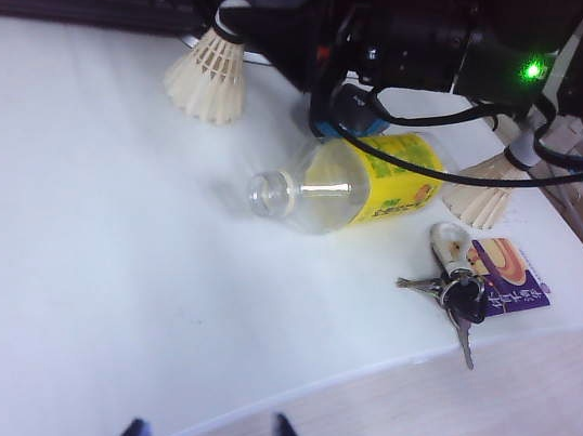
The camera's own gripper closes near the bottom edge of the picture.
- Are your fingers closer to the black keyboard at (x=154, y=2) or the bottle at (x=339, y=186)?
- The bottle.
